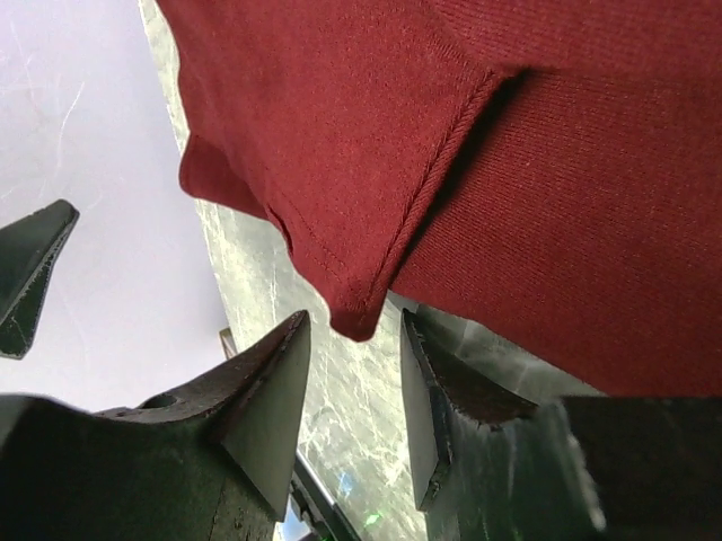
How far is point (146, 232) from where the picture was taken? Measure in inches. 17.7 inches, roughly.
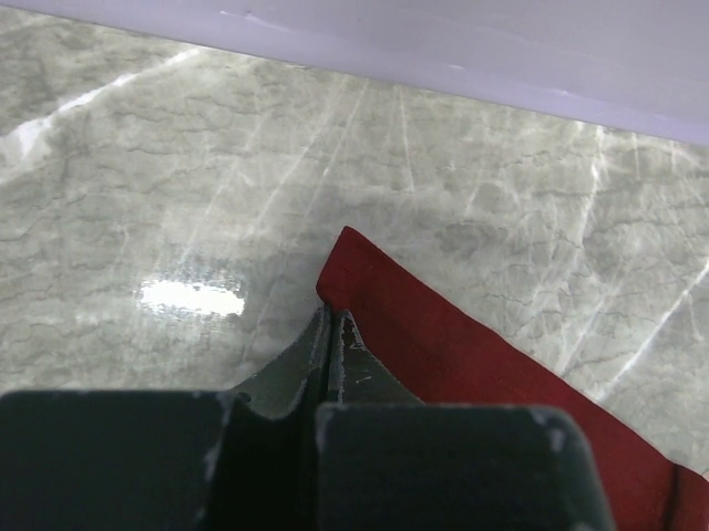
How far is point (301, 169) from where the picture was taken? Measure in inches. 6.1 inches, roughly.
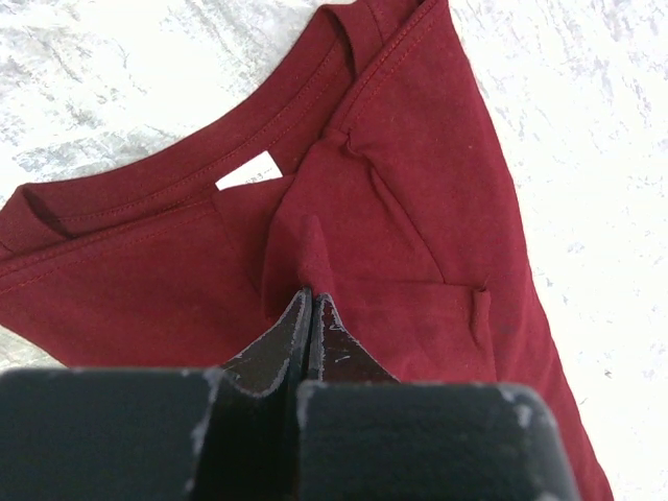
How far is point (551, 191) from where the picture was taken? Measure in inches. 11.5 inches, roughly.
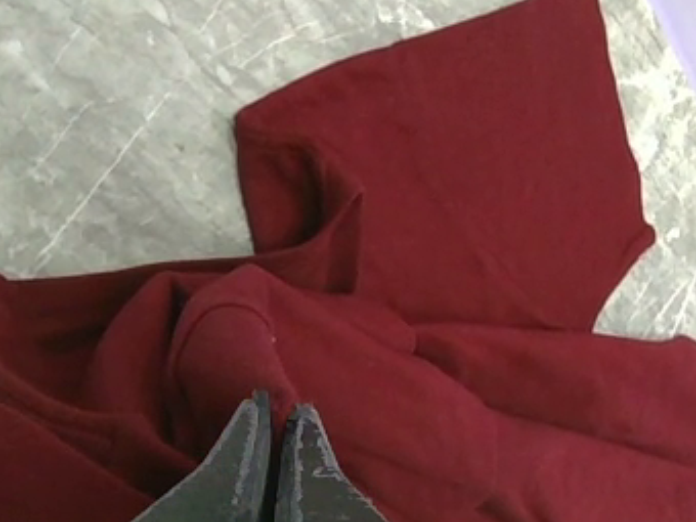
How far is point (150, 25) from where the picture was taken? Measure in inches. 13.3 inches, roughly.
